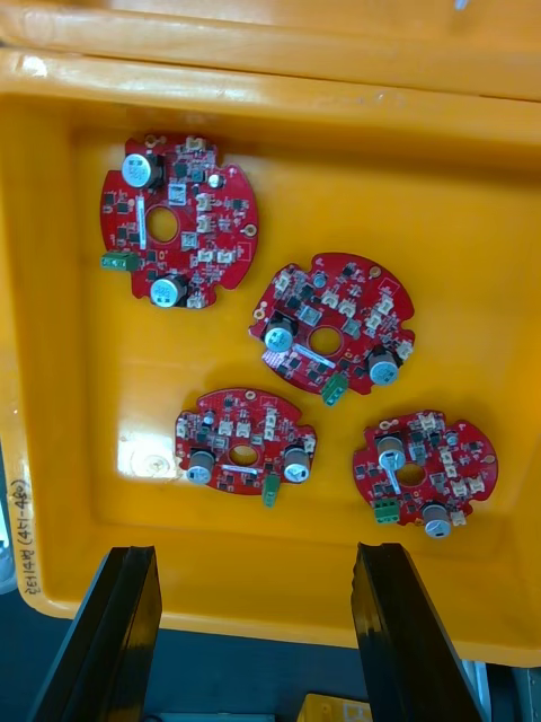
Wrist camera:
<question>In a smallest-to-largest lineup, would putting the small green connector @ (383, 510) after the circuit board @ (216, 221) be a mistake?</question>
<answer>Yes.</answer>
<question>Along a one-metre shelf, which could you line up fewer of, end to end: the circuit board @ (216, 221) or the small green connector @ (383, 510)?</question>
<answer>The circuit board.</answer>
